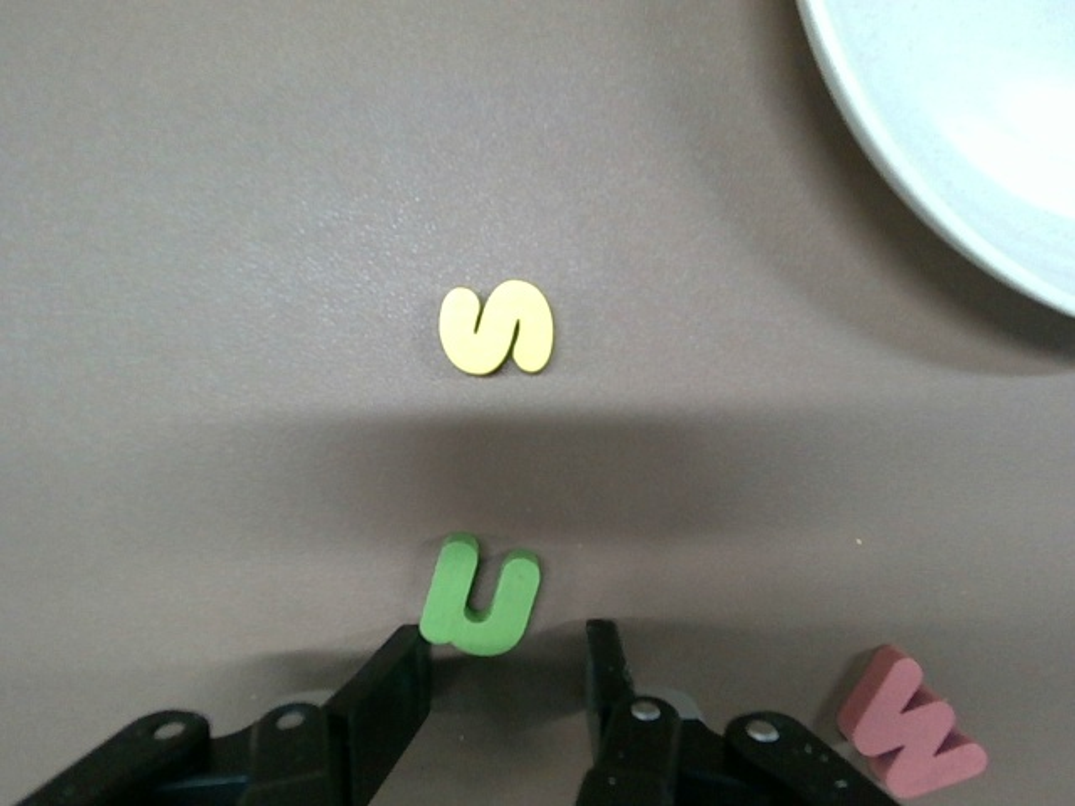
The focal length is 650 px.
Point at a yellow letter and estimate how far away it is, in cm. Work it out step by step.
Position in the image: (513, 326)
Opposite edges: (440, 331), (551, 324)
Apparent size = √((551 - 440)² + (331 - 324)²) = 111 px
Real size ≈ 2.4 cm
Depth = focal length · real size / apparent size = 650 · 2.4 / 111 = 14.1 cm
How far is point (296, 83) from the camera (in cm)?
14.2
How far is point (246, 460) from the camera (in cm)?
14.7
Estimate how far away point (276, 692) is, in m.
0.150
